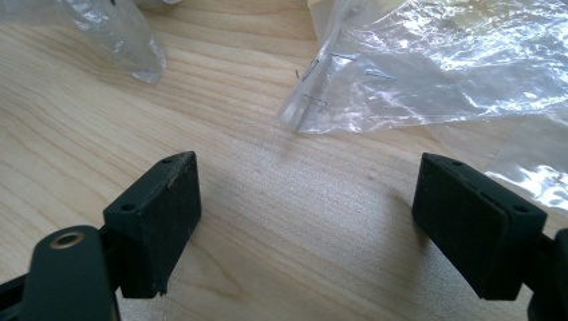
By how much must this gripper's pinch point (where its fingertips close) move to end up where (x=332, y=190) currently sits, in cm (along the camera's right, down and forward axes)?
(0.9, 0.5, -0.4)

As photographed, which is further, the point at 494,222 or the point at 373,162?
the point at 373,162

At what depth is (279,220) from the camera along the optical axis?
10.3 cm

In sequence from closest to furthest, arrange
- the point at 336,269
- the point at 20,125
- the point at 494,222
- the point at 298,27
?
the point at 494,222 < the point at 336,269 < the point at 20,125 < the point at 298,27

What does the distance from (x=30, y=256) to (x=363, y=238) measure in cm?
11.2

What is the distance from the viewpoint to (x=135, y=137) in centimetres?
11.8

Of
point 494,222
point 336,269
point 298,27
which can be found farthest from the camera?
point 298,27

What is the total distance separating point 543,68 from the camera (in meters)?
0.131

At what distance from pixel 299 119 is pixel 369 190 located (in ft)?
0.132

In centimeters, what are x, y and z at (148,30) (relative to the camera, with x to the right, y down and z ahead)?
(-6.6, -6.4, 14.2)

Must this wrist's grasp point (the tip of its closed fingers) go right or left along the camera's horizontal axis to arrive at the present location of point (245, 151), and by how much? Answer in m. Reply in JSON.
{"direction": "left", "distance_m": 0.024}

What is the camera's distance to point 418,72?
5.27 inches

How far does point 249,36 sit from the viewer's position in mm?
145

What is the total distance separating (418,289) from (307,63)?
103 millimetres

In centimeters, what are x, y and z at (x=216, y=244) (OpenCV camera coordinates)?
(-2.3, 2.9, 9.9)

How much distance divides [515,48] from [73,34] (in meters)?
0.216

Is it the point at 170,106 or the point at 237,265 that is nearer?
the point at 237,265

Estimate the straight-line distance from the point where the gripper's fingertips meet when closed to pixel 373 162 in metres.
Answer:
0.027

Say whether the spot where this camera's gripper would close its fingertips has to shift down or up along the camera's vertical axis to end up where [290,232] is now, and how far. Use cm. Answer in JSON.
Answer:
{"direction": "down", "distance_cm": 1.8}

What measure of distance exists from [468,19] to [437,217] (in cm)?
12.4

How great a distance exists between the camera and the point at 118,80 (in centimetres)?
13.1

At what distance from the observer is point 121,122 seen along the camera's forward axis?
0.396 ft

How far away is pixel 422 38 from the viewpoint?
14.3 centimetres

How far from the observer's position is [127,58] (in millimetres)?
135

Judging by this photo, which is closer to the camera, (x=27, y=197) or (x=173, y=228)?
(x=173, y=228)

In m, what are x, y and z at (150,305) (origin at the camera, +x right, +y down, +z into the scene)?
(-0.041, 0.045, 0.090)
